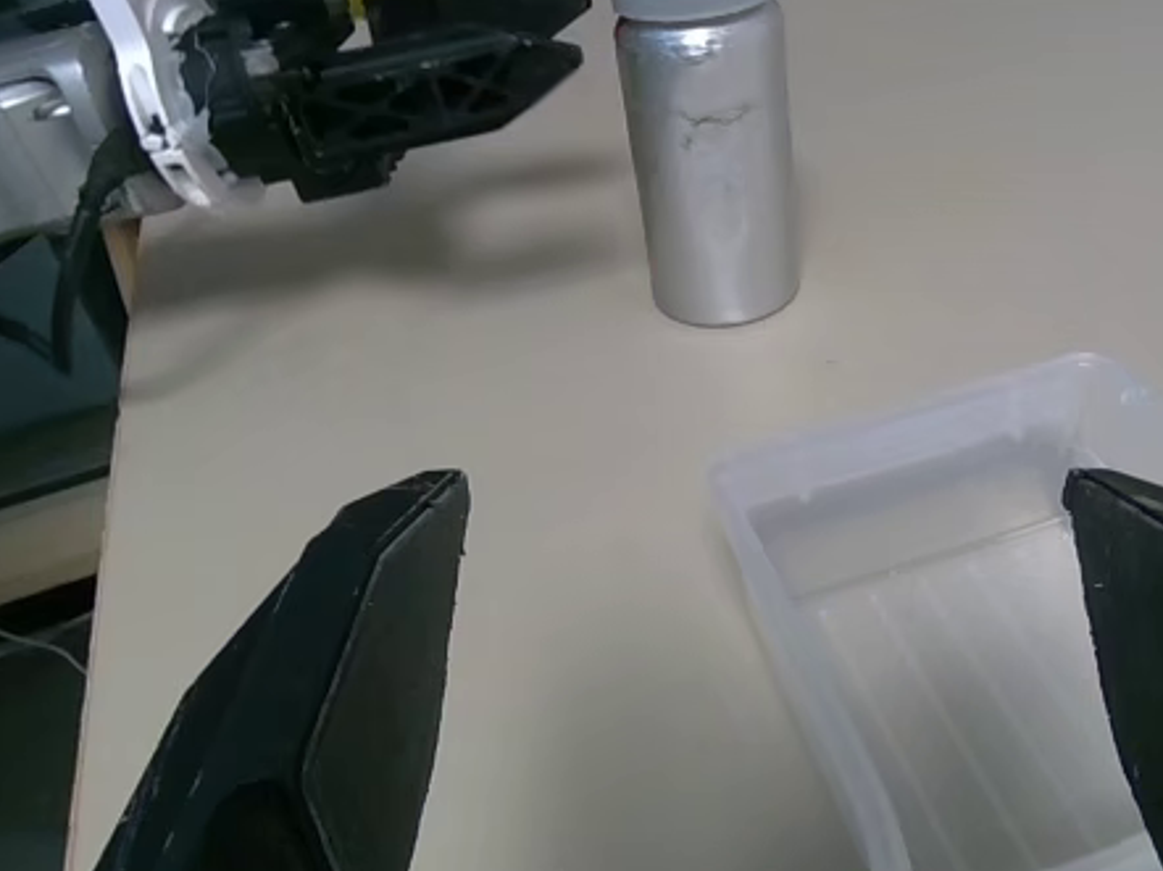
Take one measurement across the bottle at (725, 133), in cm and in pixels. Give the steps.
True span: about 5.0 cm
Endpoints: (631, 144), (790, 126)
Apparent span = sqrt((790 - 631)^2 + (144 - 126)^2) = 160 px
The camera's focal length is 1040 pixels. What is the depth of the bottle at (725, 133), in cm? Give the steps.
Depth = focal length * true span / apparent span = 1040 * 5.0 / 160 = 32.5 cm
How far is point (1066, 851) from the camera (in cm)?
20.3
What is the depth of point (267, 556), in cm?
29.7
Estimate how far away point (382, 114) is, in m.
0.308
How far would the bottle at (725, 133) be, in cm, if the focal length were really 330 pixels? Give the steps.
Depth = focal length * true span / apparent span = 330 * 5.0 / 160 = 10.3 cm
